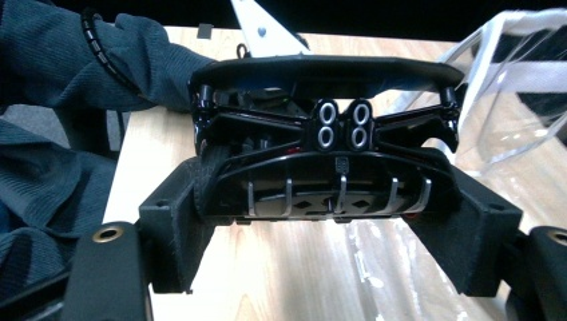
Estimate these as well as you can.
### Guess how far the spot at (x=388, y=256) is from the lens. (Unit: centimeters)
Approximately 28.3 centimeters.

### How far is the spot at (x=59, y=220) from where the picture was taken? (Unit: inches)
Approximately 11.1 inches.

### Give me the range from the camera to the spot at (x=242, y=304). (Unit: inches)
Approximately 9.5 inches.

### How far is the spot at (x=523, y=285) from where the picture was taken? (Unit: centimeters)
Approximately 6.6 centimeters.

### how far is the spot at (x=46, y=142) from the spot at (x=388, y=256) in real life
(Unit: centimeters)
Approximately 37.2 centimeters.

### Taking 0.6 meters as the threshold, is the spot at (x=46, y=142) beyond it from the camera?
No.

